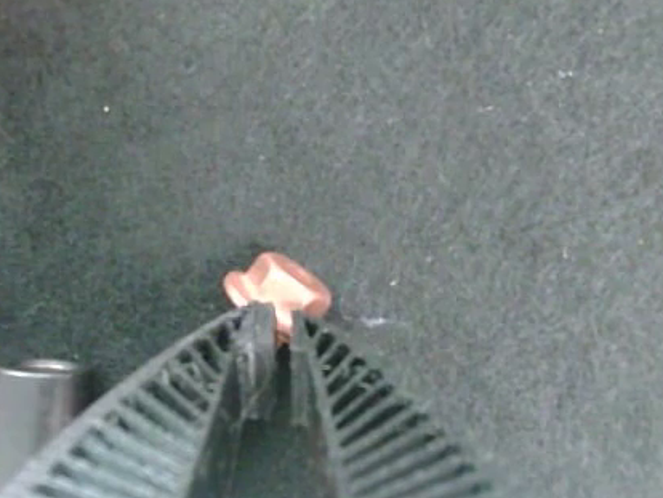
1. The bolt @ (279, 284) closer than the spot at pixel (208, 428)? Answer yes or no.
No.
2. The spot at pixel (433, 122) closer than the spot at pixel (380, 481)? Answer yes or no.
No.
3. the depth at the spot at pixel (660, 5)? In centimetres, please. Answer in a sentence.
Its depth is about 13.4 cm.
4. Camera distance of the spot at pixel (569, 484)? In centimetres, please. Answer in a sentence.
I'd say 13.2 cm.
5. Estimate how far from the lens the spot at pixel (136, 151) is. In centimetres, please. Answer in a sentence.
I'd estimate 15.1 cm.
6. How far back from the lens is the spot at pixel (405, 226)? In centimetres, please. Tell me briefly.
Estimated at 14.0 cm.
